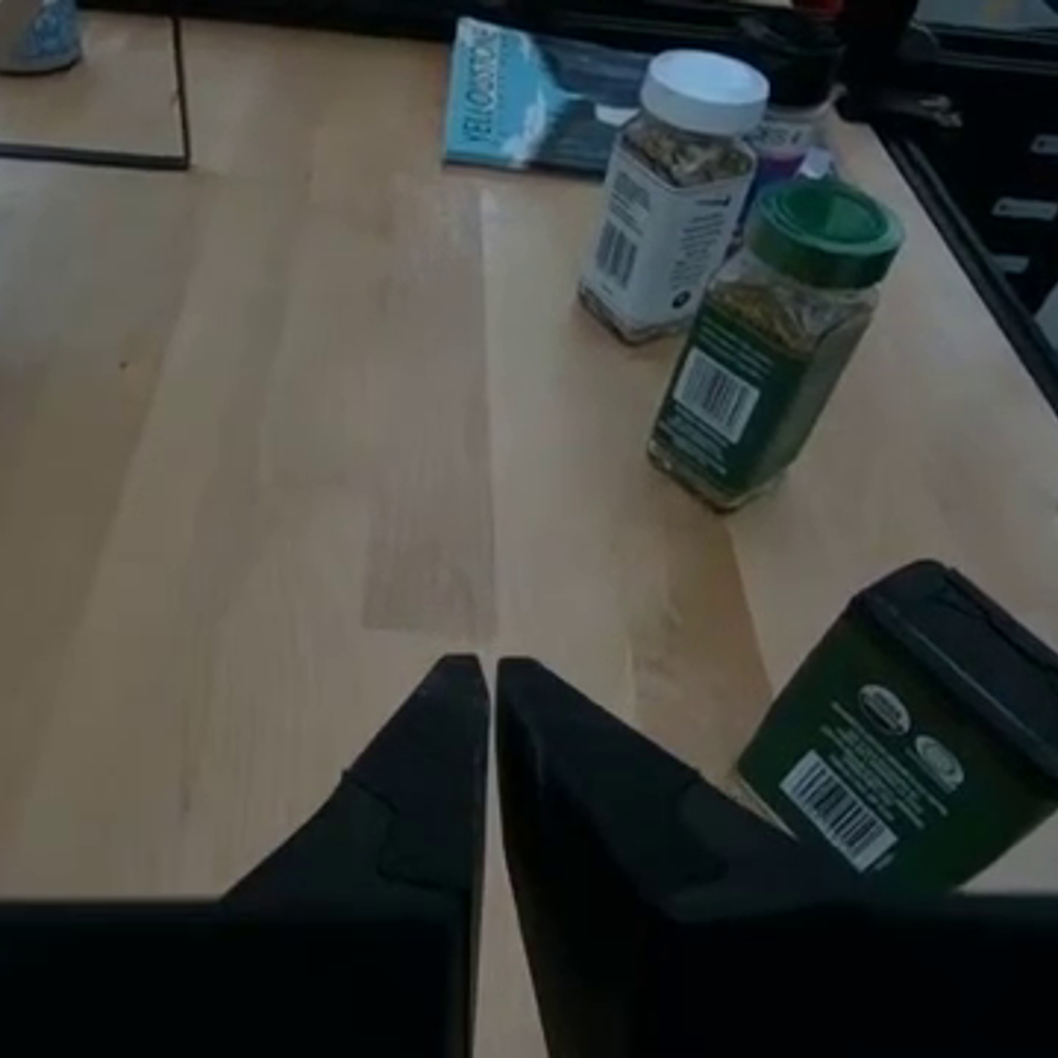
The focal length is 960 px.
Find the true width of the green-lidded oregano jar at column 774, row 336. Give it in cm. Digits only.
5.2

Pick the farther one: the green pepper tin or the white-lidded jar at column 671, row 192.
white-lidded jar

Can you estimate how long the green-lidded oregano jar at column 774, row 336 is, in cm? Digits only.
11.1

What depth does the camera see the green-lidded oregano jar at column 774, row 336 at, in cm? Digits only.
29.6

